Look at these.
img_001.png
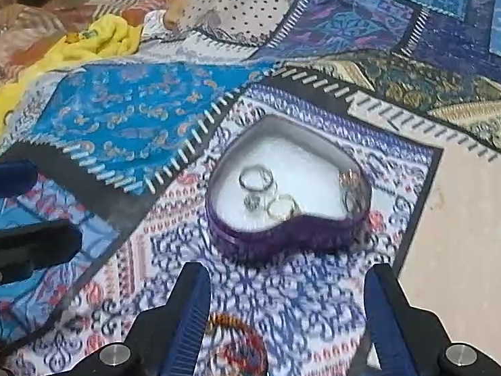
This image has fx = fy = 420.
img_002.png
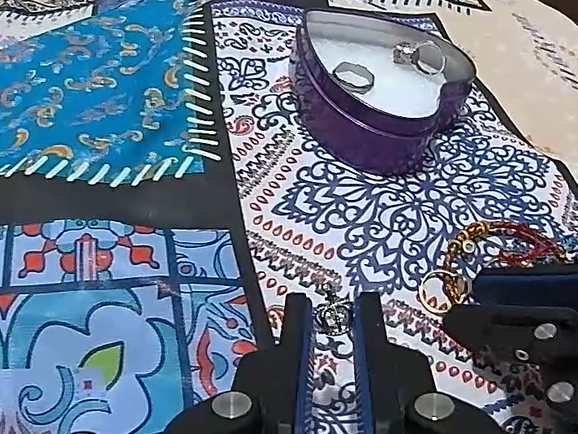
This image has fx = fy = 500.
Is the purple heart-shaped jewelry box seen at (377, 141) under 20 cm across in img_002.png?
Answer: yes
